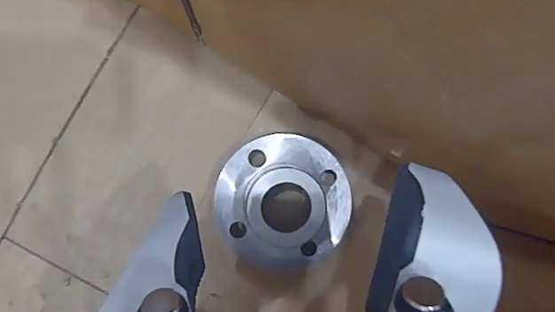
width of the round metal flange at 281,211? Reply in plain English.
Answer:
Width-wise, the round metal flange at 281,211 comes in at 5.4 centimetres.
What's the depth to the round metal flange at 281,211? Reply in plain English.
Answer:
The depth of the round metal flange at 281,211 is 16.7 centimetres.
